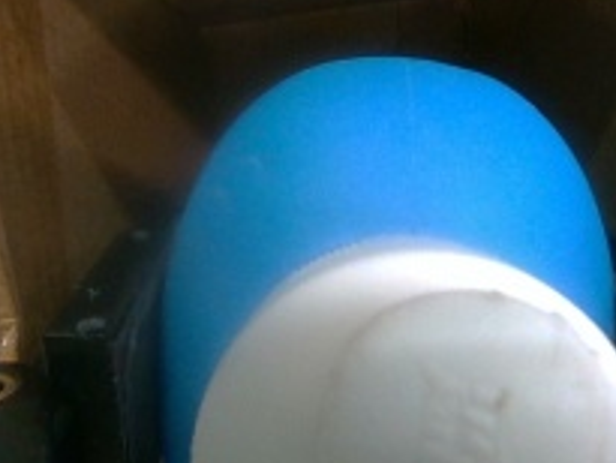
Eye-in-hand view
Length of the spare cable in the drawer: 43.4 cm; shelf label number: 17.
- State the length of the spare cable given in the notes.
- 43.4 cm
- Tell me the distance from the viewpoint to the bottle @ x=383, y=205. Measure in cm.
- 7.0 centimetres
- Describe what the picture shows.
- A close-up shows a rounded blue container with a white lid, beside a black object and in front of dark brown, wooden-looking surfaces.
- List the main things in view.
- Blue container, white lid, black object, brown wooden-looking surfaces
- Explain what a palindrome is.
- A palindrome is a word or phrase that reads the same forwards and backwards, such as "level".
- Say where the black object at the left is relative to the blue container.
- The black object is next to the blue container, on its left side.
